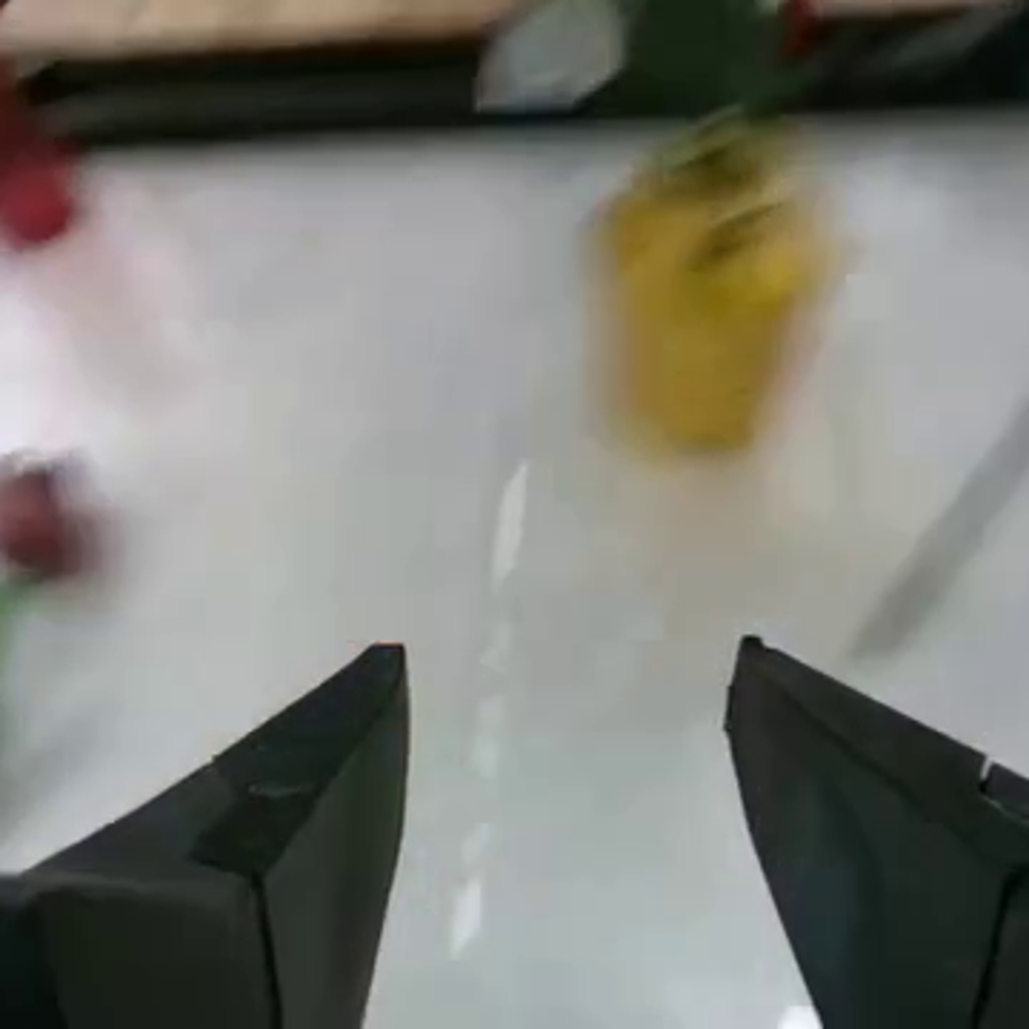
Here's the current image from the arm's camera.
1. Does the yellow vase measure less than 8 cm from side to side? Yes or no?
Yes
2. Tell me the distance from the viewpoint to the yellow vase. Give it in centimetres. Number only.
26.7
